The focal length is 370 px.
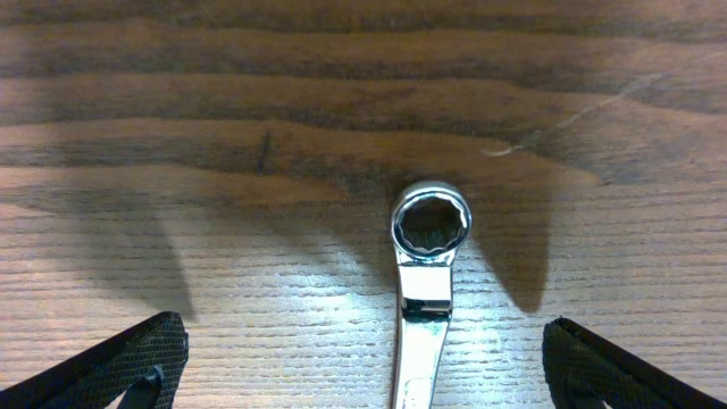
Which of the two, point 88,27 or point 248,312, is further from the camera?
point 248,312

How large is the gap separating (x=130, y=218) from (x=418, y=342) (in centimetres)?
7.9

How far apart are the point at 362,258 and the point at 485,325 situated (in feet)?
0.14

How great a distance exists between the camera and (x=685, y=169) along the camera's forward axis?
0.09 meters

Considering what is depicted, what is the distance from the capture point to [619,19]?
0.08 meters

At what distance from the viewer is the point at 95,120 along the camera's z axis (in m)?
0.08

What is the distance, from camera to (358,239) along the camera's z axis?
95 mm

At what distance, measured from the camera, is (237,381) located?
0.373ft

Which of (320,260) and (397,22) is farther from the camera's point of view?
(320,260)

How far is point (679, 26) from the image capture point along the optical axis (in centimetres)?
7.7

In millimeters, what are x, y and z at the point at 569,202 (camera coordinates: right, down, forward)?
(51, -1, 92)

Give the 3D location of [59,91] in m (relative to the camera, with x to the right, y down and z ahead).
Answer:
(-0.068, -0.025, 0.081)

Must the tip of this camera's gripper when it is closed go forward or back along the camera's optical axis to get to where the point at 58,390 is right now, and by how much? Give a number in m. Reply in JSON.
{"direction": "back", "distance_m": 0.036}

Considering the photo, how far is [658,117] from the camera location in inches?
3.29

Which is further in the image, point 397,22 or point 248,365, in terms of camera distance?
point 248,365

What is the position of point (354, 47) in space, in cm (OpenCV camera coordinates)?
(-0.2, -3.3, 7.8)

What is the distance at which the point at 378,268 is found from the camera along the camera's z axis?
0.10 metres

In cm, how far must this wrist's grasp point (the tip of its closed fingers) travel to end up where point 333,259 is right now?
2.1

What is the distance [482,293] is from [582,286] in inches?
1.09

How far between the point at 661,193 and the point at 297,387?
0.378 feet

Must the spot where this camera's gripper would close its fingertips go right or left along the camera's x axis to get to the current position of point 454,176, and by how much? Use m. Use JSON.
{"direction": "right", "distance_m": 0.022}

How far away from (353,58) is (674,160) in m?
0.08

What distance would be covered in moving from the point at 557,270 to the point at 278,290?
0.08 meters

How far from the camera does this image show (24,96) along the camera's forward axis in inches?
3.20

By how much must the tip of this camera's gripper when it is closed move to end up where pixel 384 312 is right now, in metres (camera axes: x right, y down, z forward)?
(0.006, -0.003, 0.009)
